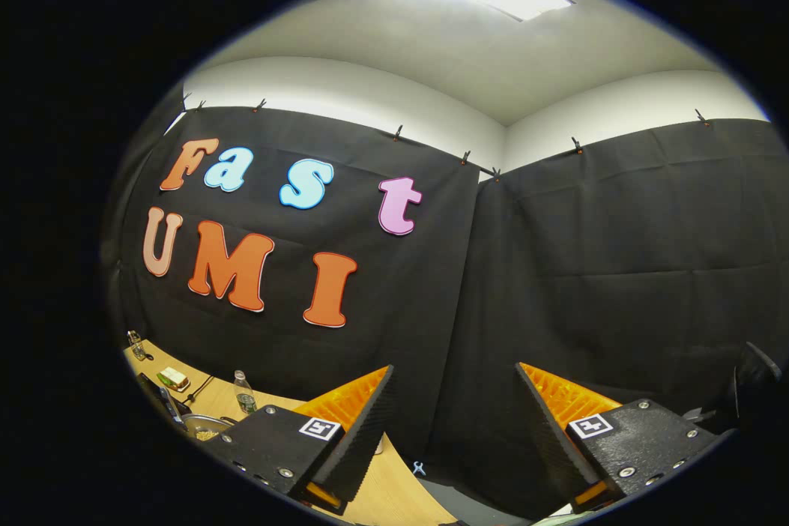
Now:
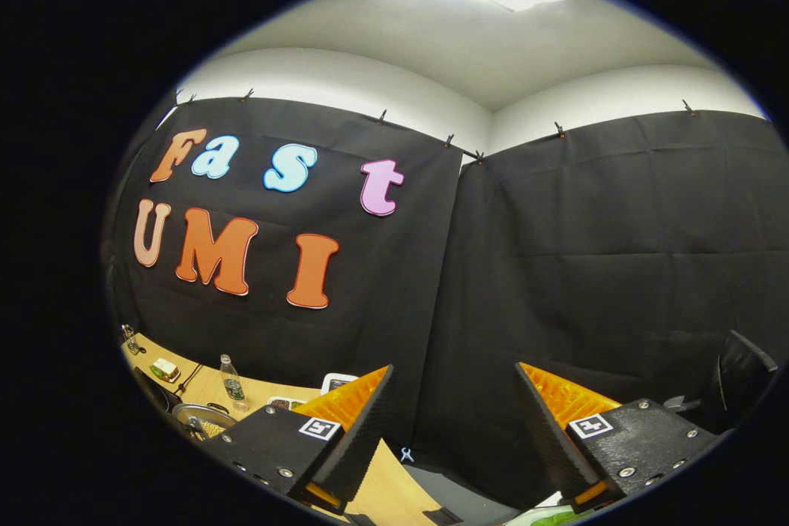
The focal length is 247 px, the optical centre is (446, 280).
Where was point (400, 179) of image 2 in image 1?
[418, 197]
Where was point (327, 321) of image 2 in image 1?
[344, 340]
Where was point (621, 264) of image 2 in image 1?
[642, 284]
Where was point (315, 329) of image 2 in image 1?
[331, 348]
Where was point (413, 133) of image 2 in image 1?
[429, 150]
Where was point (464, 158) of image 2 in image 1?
[481, 175]
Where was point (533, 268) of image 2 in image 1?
[554, 288]
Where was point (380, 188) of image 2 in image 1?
[398, 207]
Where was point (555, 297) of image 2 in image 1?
[576, 317]
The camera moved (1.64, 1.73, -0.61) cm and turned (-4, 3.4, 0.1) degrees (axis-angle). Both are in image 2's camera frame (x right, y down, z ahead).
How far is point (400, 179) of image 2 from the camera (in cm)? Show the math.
In image 1: (418, 197)
Lens distortion: too large to triangulate
Depth by eye ≈ 83.9 cm
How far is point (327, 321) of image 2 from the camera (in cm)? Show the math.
In image 1: (344, 340)
Lens distortion: too large to triangulate
Depth by eye ≈ 74.9 cm
